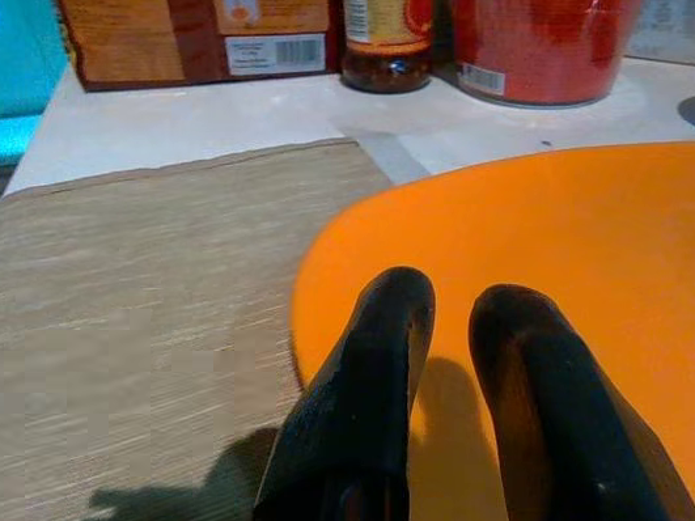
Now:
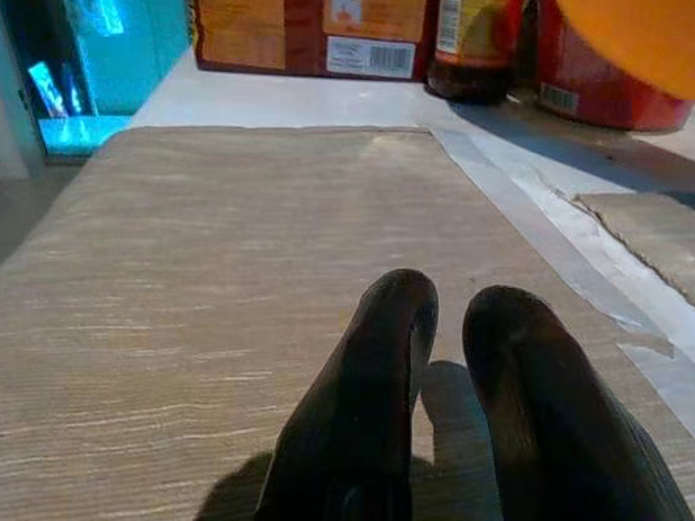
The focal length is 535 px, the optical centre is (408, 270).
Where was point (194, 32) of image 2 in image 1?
[70, 50]
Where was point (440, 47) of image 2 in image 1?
[351, 37]
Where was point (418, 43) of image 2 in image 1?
[326, 32]
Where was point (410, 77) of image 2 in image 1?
[323, 69]
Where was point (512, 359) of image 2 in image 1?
on the gripper
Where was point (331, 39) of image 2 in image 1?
[230, 41]
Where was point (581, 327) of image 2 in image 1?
hidden
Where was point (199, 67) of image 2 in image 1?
[85, 89]
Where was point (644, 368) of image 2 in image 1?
hidden
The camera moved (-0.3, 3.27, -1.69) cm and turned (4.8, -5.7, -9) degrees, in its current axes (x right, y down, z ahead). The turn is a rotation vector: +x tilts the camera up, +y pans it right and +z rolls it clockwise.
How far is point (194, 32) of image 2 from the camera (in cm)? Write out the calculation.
Match in image 1: (70, 50)
Lens distortion: small
Corrected for the turn = (70, 50) rotated by (-4.8, 5.7, 9) degrees = (181, 69)
Shift in y = 69 − 32 = 37 px
Pixels from centre = 69 − 270 = -201 px
Depth = (focal length × move down − pixels from centre × move ahead) ÷ shift = (535 × 3.27 − (-201) × (-1.69)) ÷ 37 = (1749.45 − 339.69) ÷ 37 = 1409.76 ÷ 37 = 38.1 cm
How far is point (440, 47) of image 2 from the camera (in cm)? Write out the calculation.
Match in image 1: (351, 37)
Lens distortion: small
Corrected for the turn = (351, 37) rotated by (-4.8, 5.7, 9) degrees = (438, 87)
Shift in y = 87 − 47 = 40 px
Pixels from centre = 87 − 270 = -183 px
Depth = (focal length × move down − pixels from centre × move ahead) ÷ shift = (535 × 3.27 − (-183) × (-1.69)) ÷ 40 = (1749.45 − 309.27) ÷ 40 = 1440.18 ÷ 40 = 36.0 cm
